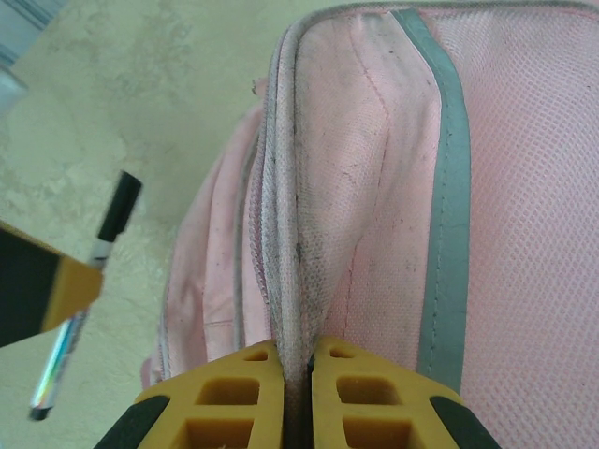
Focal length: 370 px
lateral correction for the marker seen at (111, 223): left
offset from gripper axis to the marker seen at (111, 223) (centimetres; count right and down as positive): -10.6, 2.0
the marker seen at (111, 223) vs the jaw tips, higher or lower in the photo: higher
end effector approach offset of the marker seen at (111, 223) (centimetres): 11.3
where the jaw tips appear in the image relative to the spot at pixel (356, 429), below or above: above
